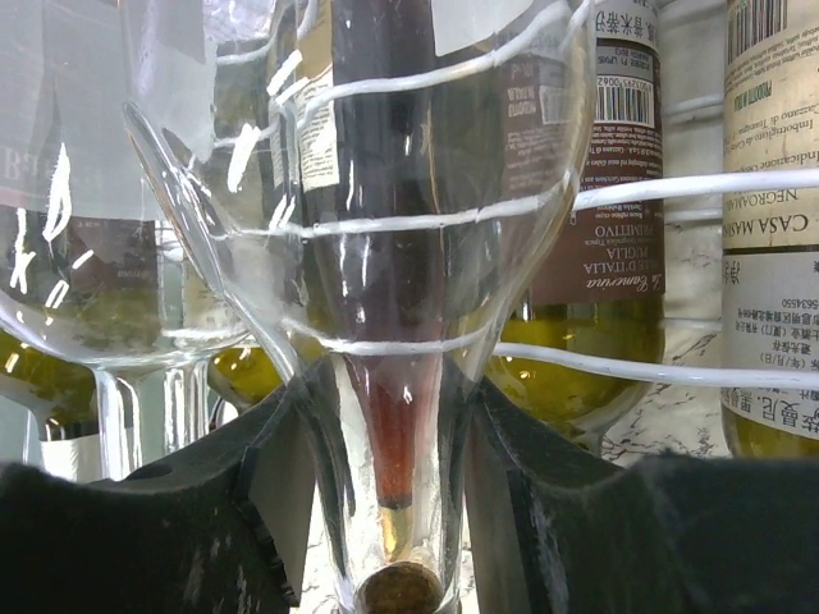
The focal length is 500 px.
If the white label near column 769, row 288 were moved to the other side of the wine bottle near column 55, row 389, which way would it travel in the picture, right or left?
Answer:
left
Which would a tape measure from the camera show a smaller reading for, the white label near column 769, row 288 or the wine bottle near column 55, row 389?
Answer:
the white label
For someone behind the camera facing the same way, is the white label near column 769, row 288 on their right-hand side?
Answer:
yes
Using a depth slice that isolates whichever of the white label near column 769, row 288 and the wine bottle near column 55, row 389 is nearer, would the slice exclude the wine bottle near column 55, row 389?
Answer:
yes
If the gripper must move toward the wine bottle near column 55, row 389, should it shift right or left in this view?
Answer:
left
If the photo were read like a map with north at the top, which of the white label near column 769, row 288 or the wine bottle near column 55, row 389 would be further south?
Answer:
the wine bottle
